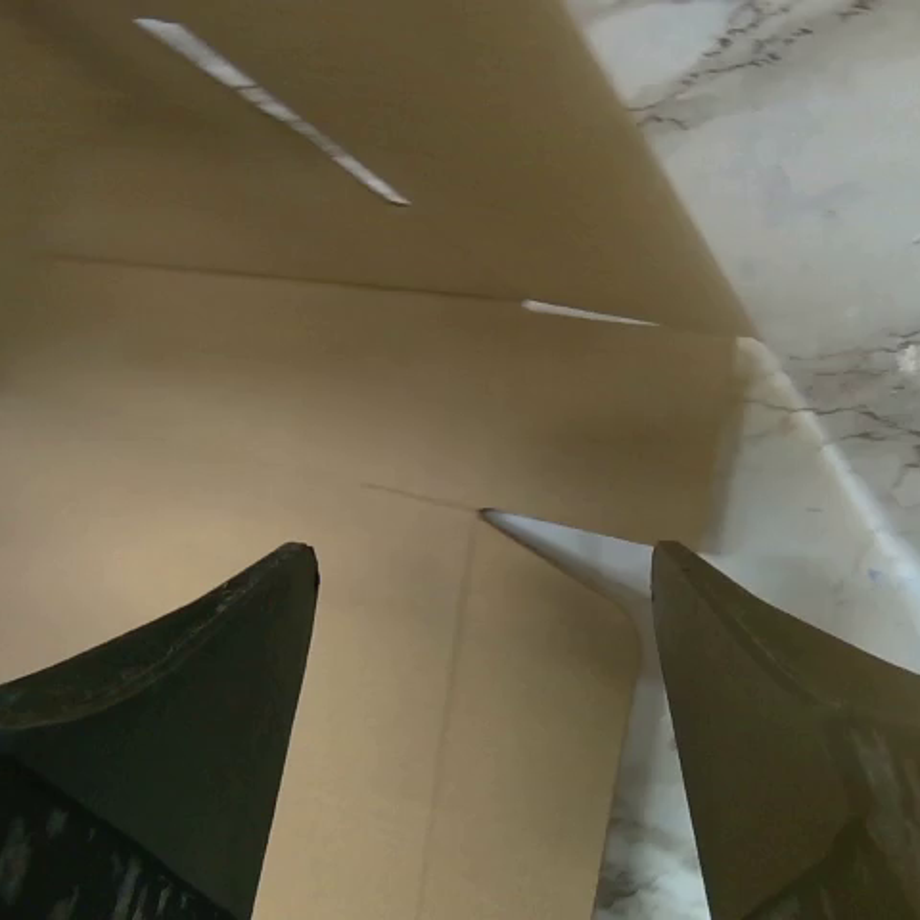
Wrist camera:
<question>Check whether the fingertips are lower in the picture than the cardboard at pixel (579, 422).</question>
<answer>Yes</answer>
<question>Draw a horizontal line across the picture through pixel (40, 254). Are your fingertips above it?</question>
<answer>No</answer>
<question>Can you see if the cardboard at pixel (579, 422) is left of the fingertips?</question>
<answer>No</answer>
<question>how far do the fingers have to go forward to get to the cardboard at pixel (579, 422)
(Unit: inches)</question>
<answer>About 2.4 inches</answer>
